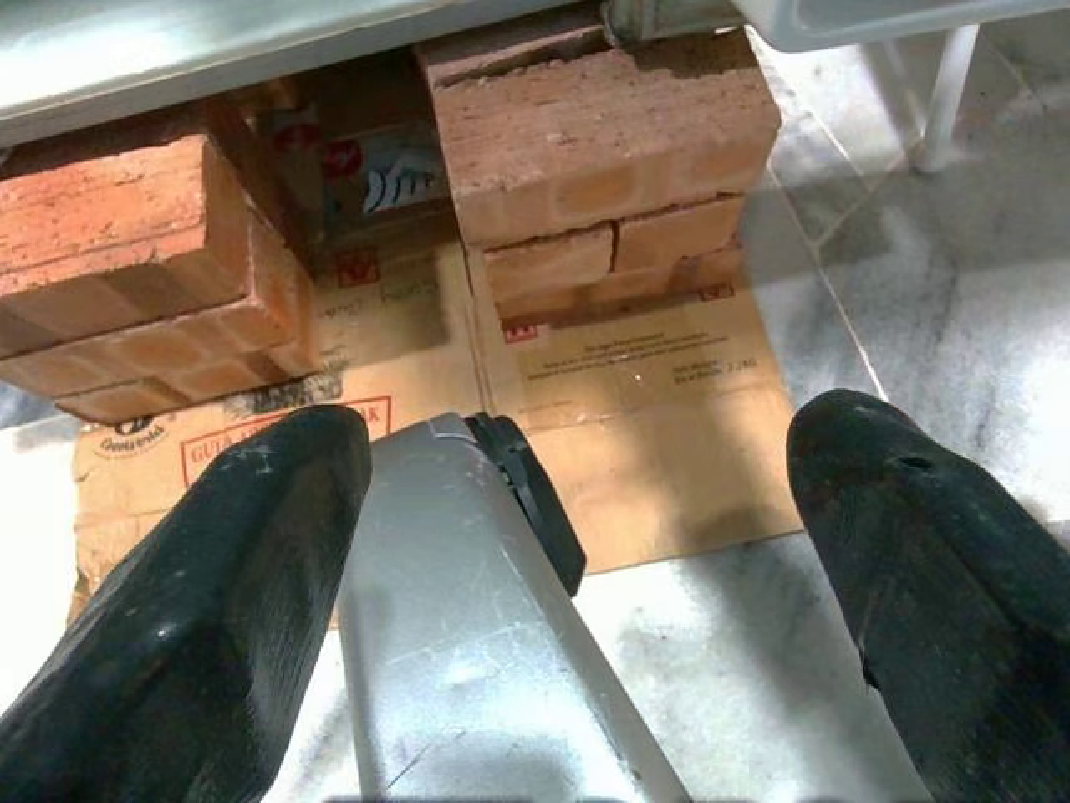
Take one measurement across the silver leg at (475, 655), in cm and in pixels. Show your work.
Physical span: about 5.3 cm
Opposite edges: (352, 728), (568, 601)
Span in pixels = sqrt((568 - 352)^2 + (728 - 601)^2) = 251 px
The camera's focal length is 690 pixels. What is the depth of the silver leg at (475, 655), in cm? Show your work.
Depth = focal length * physical span / span in pixels = 690 * 5.3 / 251 = 14.6 cm
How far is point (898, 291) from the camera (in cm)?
59.3
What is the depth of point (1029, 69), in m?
0.66
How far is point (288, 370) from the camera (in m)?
0.59
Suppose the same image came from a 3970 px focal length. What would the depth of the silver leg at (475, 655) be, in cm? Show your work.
Depth = focal length * physical span / span in pixels = 3970 * 5.3 / 251 = 83.8 cm
